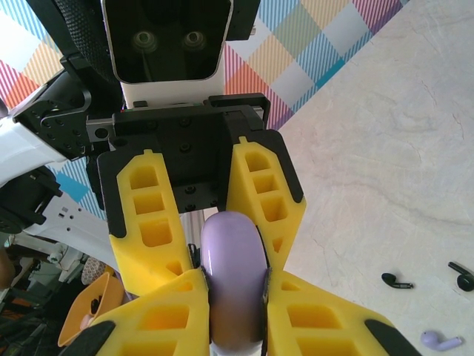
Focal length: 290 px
**Question:** how far do I still have to push forward to be even with the black earbud at (389, 278)
Answer in millimetres. Return JSON.
**Answer:** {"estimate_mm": 187}

**Question:** How far do I shift left or right to line up with the black earbud at (389, 278) in millimetres? Return JSON. Count right as positive.
**Answer:** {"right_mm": 181}

**Question:** distance gripper fingertips→the smooth lilac case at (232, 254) in millimetres? Return JSON.
**Answer:** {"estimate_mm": 15}

